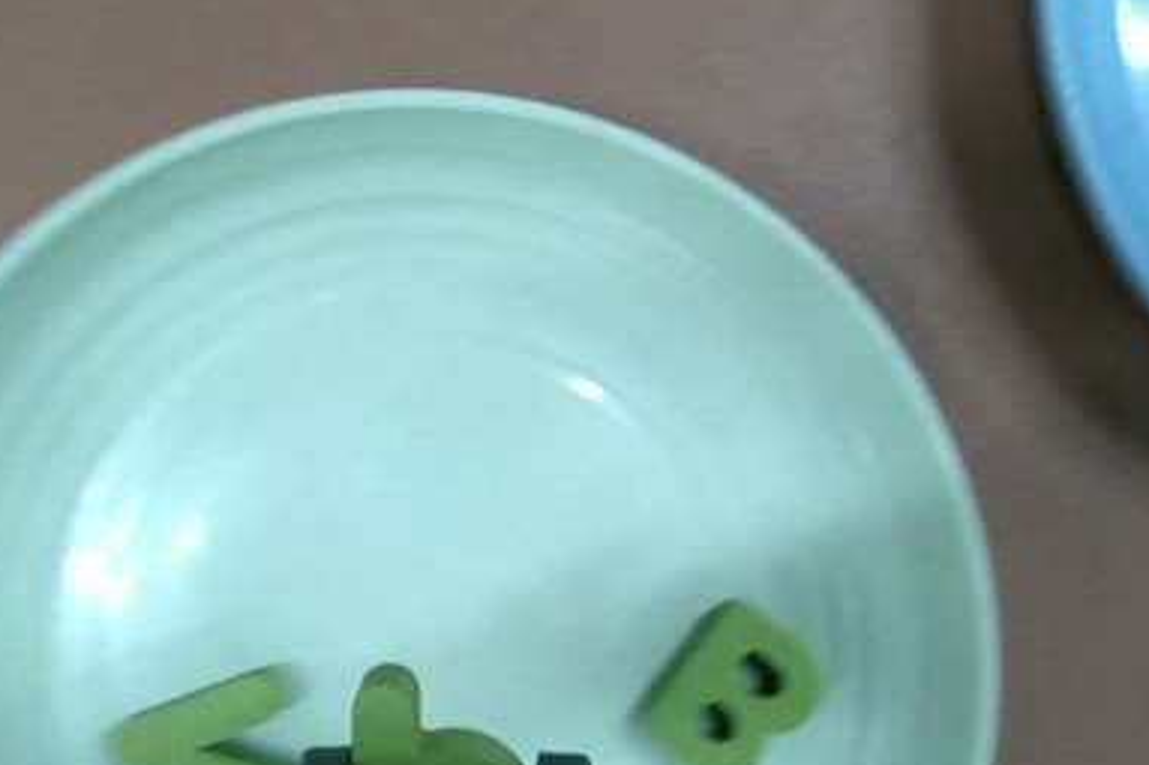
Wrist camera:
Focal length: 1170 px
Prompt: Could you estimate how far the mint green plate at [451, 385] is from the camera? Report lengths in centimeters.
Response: The camera sees the mint green plate at [451, 385] at a depth of 21.8 cm.

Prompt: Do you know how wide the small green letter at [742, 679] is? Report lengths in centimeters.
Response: The small green letter at [742, 679] measures 2.4 cm across.

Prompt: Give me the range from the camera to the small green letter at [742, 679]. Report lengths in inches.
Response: The z-distance from the camera to the small green letter at [742, 679] is 8.6 in.

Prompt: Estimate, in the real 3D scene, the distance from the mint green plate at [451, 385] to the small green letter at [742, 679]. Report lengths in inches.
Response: From the mint green plate at [451, 385] to the small green letter at [742, 679] it is 3.0 in.

